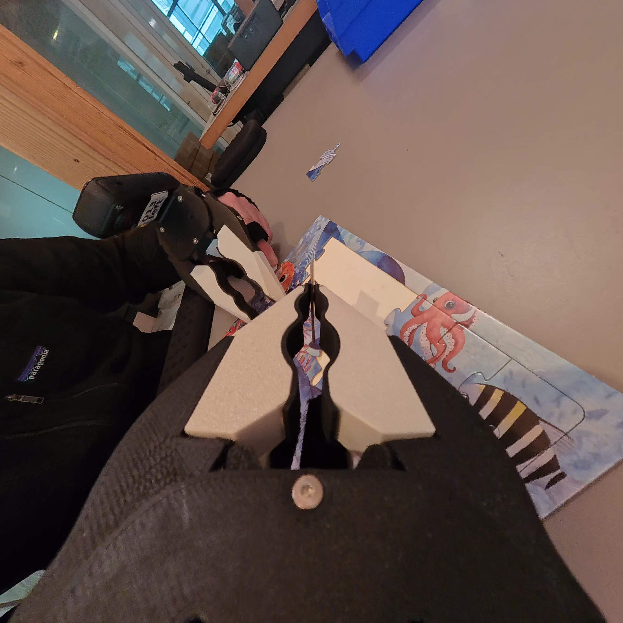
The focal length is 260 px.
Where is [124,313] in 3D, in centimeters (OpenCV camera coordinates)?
(-157.1, 1.8, 219.2)

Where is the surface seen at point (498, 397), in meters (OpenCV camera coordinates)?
(0.096, 0.044, 0.135)

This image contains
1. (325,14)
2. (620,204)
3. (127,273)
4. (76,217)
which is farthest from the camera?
(325,14)

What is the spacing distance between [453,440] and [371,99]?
17.51 inches

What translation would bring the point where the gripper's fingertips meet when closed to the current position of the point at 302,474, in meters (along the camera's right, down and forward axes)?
(-0.002, 0.047, -0.100)

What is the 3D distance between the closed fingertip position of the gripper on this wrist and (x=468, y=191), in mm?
148

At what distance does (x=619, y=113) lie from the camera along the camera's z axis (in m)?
0.152

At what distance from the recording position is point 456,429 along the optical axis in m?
0.064

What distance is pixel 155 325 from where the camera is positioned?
2.516m

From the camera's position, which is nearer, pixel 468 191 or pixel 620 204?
pixel 620 204

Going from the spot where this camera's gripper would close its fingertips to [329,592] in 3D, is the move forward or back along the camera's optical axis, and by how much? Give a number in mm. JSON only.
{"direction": "back", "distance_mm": 114}

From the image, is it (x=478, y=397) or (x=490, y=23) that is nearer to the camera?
(x=478, y=397)

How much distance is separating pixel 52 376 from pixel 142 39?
546.6cm

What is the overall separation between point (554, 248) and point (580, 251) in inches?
0.42

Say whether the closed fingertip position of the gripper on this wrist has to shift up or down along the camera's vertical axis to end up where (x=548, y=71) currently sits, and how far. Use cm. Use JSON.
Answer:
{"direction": "up", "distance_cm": 16.3}

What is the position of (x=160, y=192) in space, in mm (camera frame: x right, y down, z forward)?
(-138, -108, 238)

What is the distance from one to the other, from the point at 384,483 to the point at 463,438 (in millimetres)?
25

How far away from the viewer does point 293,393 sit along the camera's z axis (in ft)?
0.241

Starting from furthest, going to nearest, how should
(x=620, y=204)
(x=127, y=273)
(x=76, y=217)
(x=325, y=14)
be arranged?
(x=325, y=14)
(x=127, y=273)
(x=76, y=217)
(x=620, y=204)

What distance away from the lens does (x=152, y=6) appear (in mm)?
4067

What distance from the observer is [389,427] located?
0.065 metres

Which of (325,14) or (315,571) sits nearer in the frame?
(315,571)

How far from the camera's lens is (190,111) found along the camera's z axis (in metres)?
3.795

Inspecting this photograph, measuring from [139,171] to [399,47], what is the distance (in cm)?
68.6

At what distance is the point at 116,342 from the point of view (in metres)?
0.400

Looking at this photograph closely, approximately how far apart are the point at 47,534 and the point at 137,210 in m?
0.351

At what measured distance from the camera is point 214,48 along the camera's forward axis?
451.8cm
